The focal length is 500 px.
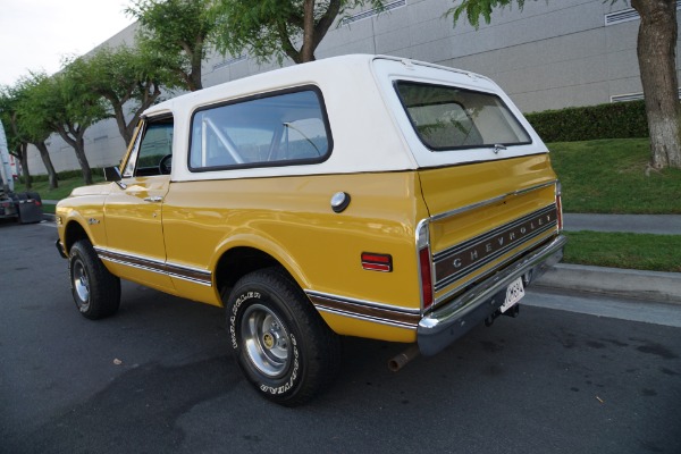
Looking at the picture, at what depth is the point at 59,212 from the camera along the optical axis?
5.18 m

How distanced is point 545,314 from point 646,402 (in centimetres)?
143

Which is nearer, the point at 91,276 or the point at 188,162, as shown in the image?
the point at 188,162

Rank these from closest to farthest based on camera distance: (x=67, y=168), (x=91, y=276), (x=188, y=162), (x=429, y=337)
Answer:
(x=429, y=337) → (x=188, y=162) → (x=91, y=276) → (x=67, y=168)

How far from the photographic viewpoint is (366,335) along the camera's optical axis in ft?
8.64

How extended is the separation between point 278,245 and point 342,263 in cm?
47

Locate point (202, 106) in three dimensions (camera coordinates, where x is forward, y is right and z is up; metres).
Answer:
(3.56, -0.99, 0.87)

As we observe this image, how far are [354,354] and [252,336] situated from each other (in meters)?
0.87

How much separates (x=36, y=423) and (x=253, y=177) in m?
2.03

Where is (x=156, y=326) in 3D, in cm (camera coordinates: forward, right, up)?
(477, -177, -95)

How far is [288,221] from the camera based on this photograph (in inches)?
111

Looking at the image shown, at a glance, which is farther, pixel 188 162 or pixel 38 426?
pixel 188 162

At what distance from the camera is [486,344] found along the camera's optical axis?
148 inches

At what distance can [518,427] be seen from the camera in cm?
269

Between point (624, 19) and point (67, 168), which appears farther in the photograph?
point (67, 168)

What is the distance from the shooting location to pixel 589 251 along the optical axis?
5.33 meters

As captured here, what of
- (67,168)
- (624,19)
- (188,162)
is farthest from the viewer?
(67,168)

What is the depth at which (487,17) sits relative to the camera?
7625 mm

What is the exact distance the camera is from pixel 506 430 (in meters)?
2.67

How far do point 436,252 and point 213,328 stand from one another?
2.79 meters

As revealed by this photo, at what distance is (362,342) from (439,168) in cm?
190

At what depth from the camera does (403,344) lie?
400 centimetres

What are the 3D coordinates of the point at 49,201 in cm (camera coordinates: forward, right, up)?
(2206, -1291, 113)
